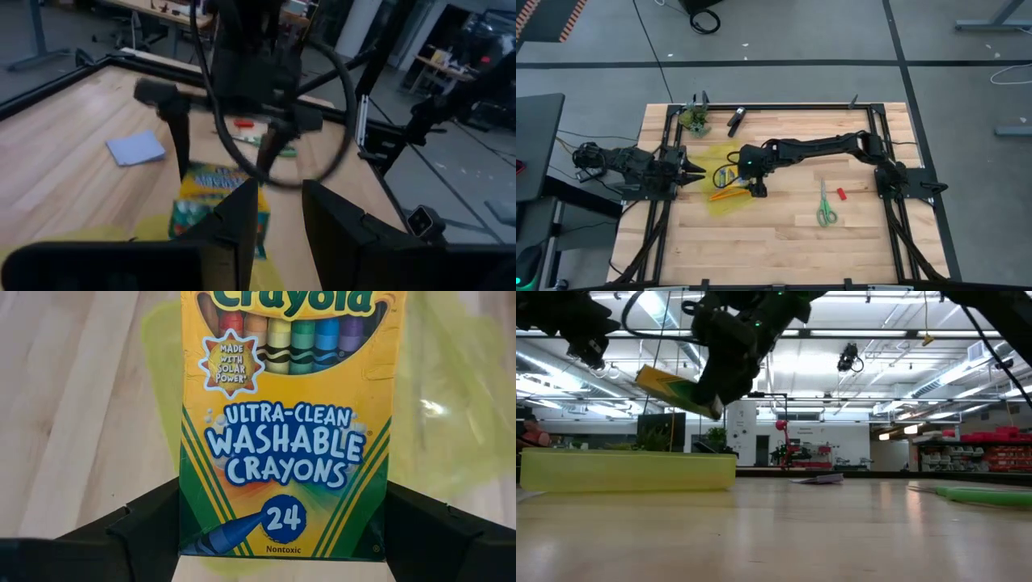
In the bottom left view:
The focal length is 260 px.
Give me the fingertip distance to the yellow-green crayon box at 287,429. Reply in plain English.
Distance is 3.2 centimetres.

